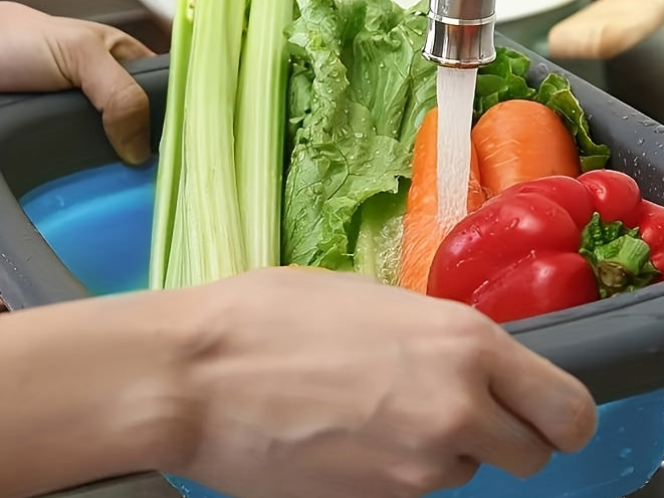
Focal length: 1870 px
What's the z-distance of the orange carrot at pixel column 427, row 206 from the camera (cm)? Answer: 70.6 centimetres
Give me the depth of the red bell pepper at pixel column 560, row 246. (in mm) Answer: 632 millimetres
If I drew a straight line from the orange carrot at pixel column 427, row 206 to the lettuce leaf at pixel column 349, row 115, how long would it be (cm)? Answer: 7.0 centimetres
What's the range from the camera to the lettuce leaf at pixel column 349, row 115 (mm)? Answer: 756 millimetres
